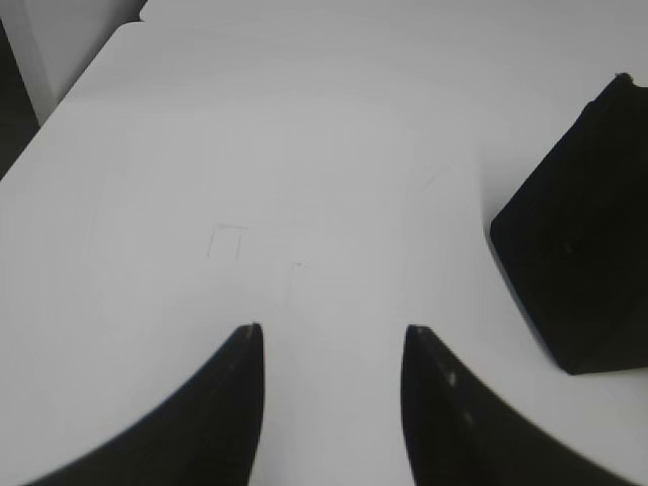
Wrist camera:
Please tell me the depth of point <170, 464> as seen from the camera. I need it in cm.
about 6cm

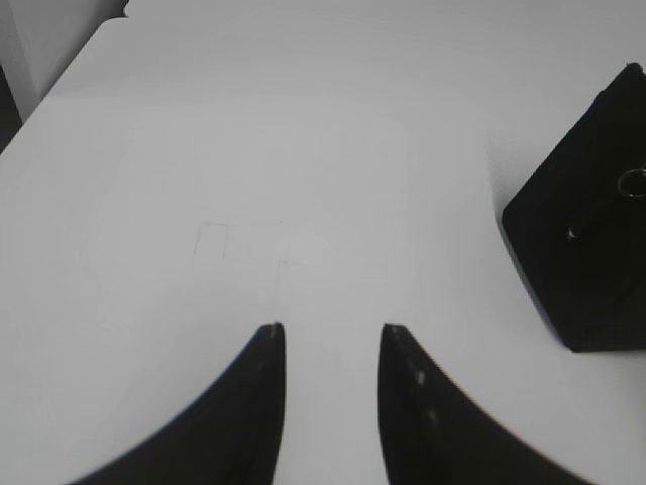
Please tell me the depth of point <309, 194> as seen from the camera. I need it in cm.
about 40cm

